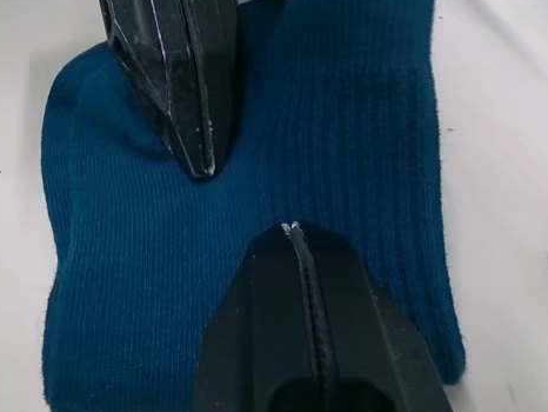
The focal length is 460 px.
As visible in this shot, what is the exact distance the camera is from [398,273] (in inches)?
3.66

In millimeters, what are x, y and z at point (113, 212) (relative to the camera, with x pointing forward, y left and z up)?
(106, 37, -1)

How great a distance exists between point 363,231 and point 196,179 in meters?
0.04

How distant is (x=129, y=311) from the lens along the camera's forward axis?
9.2cm

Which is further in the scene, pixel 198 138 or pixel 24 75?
pixel 24 75

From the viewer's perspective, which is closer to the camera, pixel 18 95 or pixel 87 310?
pixel 87 310

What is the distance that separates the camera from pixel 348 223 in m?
0.10

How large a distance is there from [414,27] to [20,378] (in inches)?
4.59

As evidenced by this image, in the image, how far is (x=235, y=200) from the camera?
10.6 cm

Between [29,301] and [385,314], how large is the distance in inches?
3.48

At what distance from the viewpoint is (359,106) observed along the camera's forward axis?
101 mm

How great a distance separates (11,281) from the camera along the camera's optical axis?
11.5 centimetres

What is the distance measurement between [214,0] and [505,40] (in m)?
0.11

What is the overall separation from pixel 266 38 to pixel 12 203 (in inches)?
3.46

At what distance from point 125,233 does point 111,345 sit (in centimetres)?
2.5

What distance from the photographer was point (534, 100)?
0.473 ft

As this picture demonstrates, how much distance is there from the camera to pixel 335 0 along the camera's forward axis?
9.9 centimetres

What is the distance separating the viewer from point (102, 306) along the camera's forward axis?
0.302 feet

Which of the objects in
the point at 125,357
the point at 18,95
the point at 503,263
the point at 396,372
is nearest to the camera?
the point at 396,372

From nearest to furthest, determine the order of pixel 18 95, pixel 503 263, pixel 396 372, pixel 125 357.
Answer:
pixel 396 372 < pixel 125 357 < pixel 503 263 < pixel 18 95

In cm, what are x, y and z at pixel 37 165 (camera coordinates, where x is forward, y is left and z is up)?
(13.5, 7.2, 1.2)

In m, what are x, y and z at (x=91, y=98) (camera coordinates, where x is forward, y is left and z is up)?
(0.127, 0.052, 0.030)

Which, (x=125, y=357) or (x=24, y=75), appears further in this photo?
(x=24, y=75)
